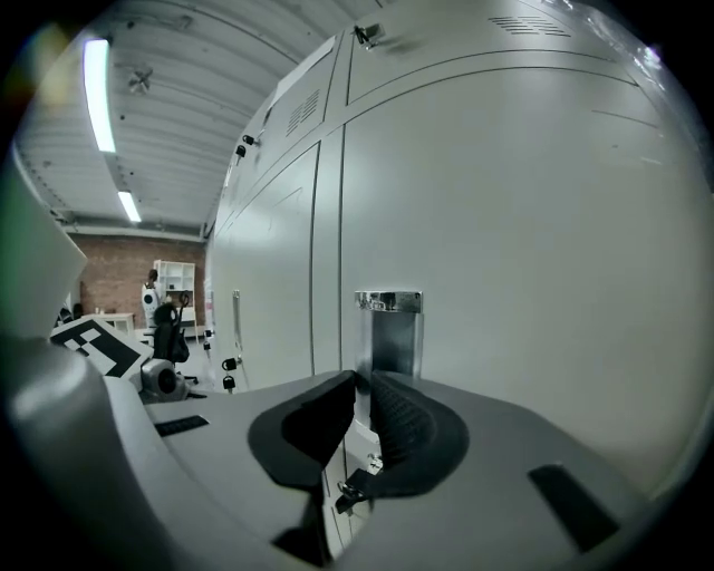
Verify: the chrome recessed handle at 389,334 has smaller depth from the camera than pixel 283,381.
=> yes
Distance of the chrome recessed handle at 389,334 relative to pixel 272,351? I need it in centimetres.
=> 15.4
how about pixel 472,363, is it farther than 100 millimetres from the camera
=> no
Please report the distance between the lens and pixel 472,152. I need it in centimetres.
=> 6.4
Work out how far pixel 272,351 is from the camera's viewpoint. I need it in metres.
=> 0.178
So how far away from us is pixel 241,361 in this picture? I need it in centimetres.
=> 26.2
